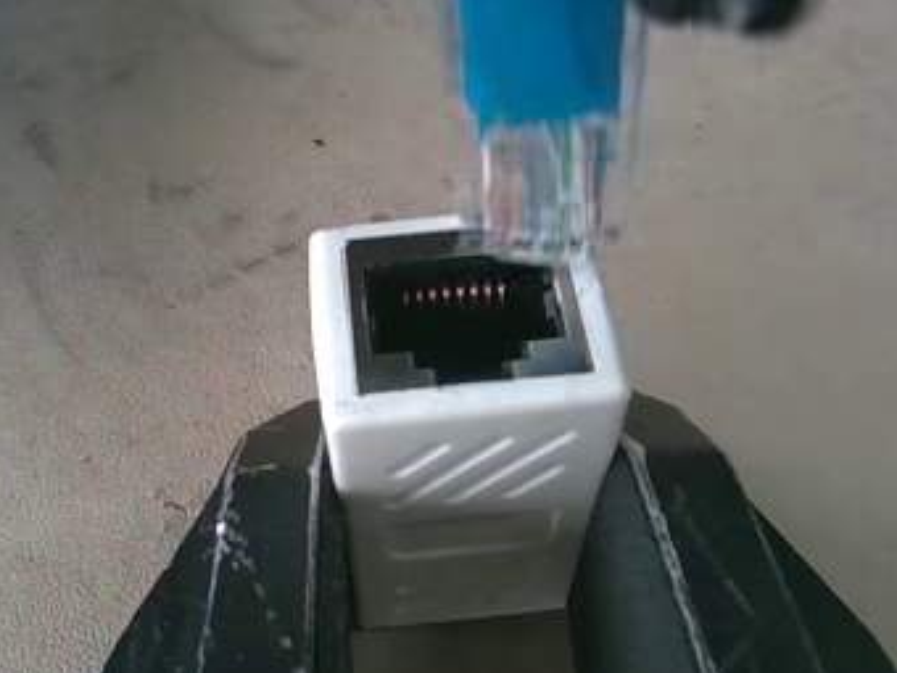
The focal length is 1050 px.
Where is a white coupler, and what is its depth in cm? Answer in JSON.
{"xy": [463, 410], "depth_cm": 7.1}
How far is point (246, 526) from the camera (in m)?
0.071
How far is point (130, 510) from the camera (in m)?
0.097
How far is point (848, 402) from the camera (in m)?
0.104
